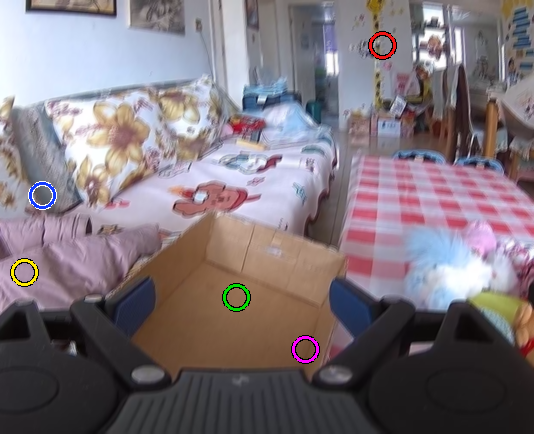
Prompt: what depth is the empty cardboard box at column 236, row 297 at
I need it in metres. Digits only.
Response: 0.412

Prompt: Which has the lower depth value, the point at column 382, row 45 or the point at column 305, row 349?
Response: point at column 305, row 349

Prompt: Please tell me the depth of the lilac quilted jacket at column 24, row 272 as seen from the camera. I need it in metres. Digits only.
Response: 0.352

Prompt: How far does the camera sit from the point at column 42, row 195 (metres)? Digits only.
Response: 0.826

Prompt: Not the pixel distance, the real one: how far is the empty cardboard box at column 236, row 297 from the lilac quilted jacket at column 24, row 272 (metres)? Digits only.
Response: 0.305

